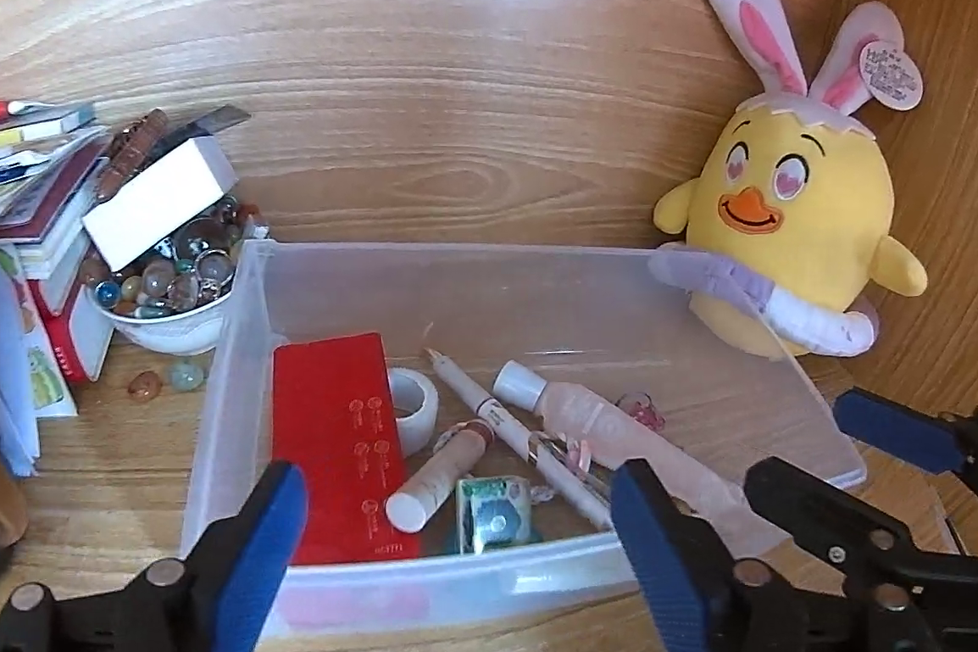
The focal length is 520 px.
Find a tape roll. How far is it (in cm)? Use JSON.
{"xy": [412, 399], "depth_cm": 23.7}
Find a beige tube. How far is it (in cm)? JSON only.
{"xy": [437, 482], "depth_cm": 18.6}
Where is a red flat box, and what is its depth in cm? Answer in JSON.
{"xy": [333, 431], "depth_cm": 20.5}
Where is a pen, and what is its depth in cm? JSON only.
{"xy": [501, 418], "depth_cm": 24.0}
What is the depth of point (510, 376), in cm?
25.9
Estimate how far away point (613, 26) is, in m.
0.280
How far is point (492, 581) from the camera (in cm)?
14.1
